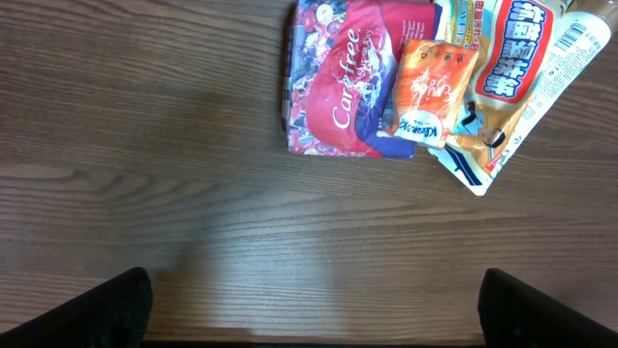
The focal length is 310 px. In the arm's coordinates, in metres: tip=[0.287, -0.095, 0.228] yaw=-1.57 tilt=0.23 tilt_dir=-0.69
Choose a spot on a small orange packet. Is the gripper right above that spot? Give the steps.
Small orange packet: pixel (436, 66)
Where the gripper would land: (275, 144)
Gap right in the image ≈ 0.116 m
Gap up in the image ≈ 0.073 m
Image right, in the arm's axes = (cos(yaw), sin(yaw)) = (cos(-1.57), sin(-1.57)) = (0.001, -1.000)
Image up, in the arm's axes = (-sin(yaw), cos(yaw)) = (1.000, 0.001)
Move = gap right × image right + gap up × image up = 0.116 × (0.001, -1.000) + 0.073 × (1.000, 0.001) = (0.073, -0.116) m
New position = tip + move = (0.287, -0.095) + (0.073, -0.116) = (0.360, -0.211) m
Distance to move = √(0.073² + (-0.116)²) = 0.137 m
Lined up (within 0.02 m)? 0.137 ≥ 0.02, so no
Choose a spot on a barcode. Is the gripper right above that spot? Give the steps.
Barcode: pixel (575, 30)
Where the gripper would land: (275, 144)
Gap right in the image ≈ 0.271 m
Gap up in the image ≈ 0.110 m
Image right, in the arm's axes = (cos(yaw), sin(yaw)) = (cos(-1.57), sin(-1.57)) = (0.001, -1.000)
Image up, in the arm's axes = (-sin(yaw), cos(yaw)) = (1.000, 0.001)
Move = gap right × image right + gap up × image up = 0.271 × (0.001, -1.000) + 0.110 × (1.000, 0.001) = (0.110, -0.271) m
New position = tip + move = (0.287, -0.095) + (0.110, -0.271) = (0.397, -0.366) m
Distance to move = √(0.110² + (-0.271)²) = 0.292 m
Lined up (within 0.02 m)? 0.292 ≥ 0.02, so no
